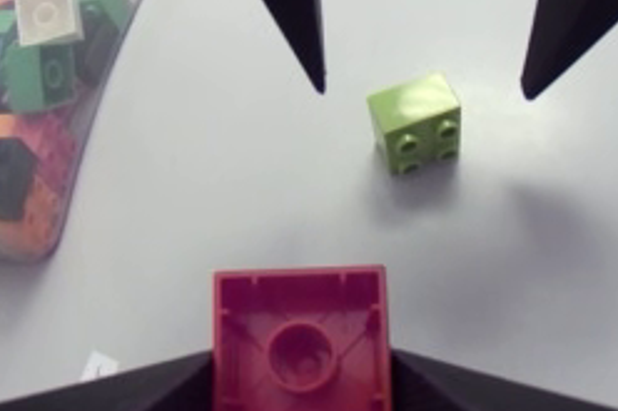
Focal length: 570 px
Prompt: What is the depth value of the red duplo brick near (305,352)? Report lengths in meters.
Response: about 0.103 m

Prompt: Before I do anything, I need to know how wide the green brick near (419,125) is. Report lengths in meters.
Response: about 0.034 m

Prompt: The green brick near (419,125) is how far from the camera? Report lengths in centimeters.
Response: about 20.4 cm

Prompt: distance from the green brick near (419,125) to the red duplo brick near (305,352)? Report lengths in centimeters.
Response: about 12.5 cm

